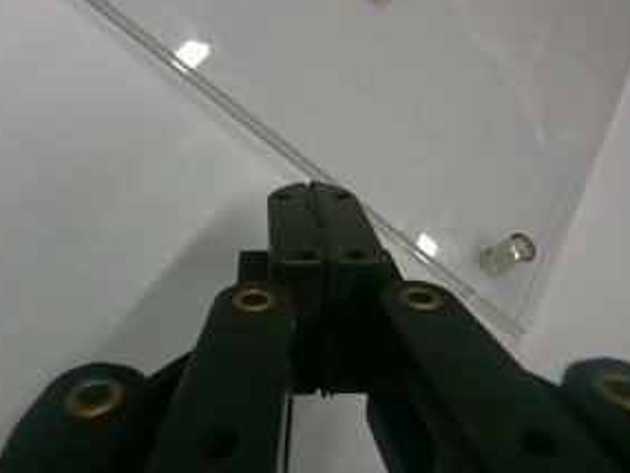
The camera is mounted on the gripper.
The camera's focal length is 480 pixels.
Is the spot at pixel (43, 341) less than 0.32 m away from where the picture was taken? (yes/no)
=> yes
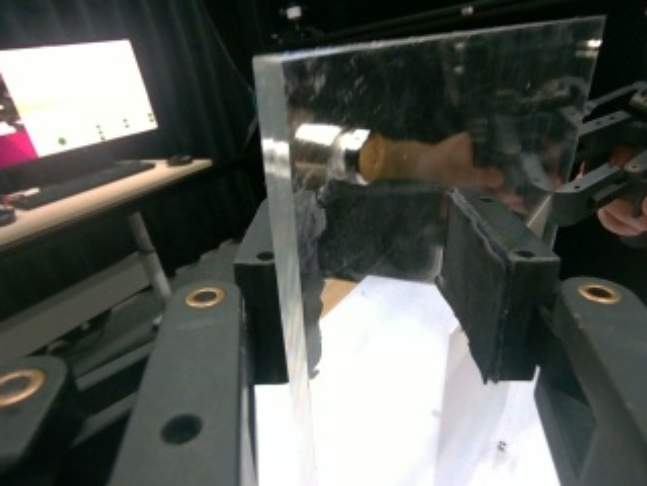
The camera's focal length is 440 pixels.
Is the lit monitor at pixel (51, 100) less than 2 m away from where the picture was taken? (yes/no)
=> yes
